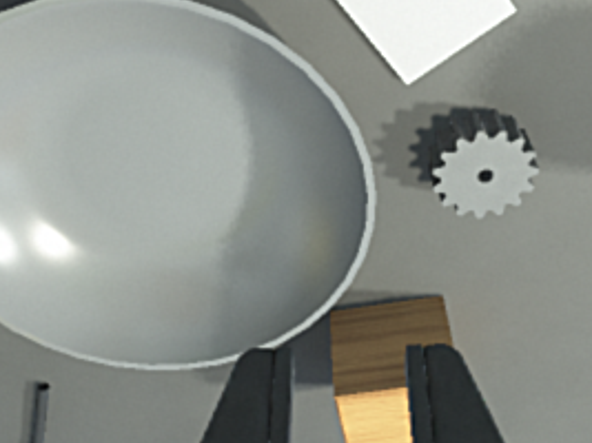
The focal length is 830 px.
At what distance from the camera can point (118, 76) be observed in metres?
0.32

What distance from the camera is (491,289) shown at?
389 millimetres

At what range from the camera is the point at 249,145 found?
0.34 meters

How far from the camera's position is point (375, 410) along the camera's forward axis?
359 millimetres

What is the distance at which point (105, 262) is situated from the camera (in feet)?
1.21

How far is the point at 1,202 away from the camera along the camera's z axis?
34.2 cm

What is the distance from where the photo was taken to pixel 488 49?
12.33 inches

